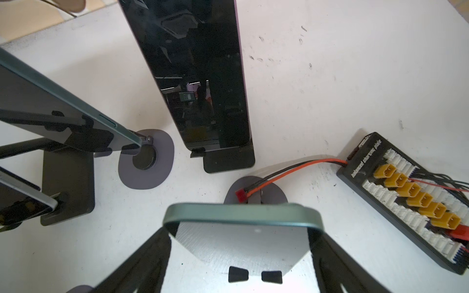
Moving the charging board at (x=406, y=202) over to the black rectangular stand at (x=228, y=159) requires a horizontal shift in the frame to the left.
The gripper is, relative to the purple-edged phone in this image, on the right.
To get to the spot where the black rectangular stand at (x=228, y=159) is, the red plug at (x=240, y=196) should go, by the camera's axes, 0.015 meters to the left, 0.037 meters up and 0.028 meters forward.
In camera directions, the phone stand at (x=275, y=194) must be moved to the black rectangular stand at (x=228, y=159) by 0.060 meters to the left, 0.040 meters up and 0.012 meters forward.
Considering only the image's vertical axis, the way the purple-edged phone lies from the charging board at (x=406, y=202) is up.
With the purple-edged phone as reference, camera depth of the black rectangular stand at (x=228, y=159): farther.
